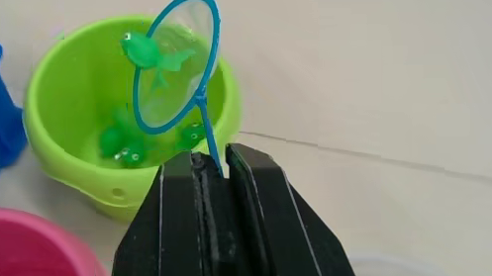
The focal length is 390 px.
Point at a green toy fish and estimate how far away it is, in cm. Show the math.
Pixel: (142, 48)
Endpoints: (124, 52), (181, 69)
Apparent size = √((181 − 124)² + (69 − 52)²) = 59 px
Physical size ≈ 3.1 cm
Distance from the camera = focal length × physical size / apparent size = 390 × 3.1 / 59 = 20.5 cm
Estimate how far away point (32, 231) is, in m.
0.170
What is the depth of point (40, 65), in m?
0.224
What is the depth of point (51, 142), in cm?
20.6
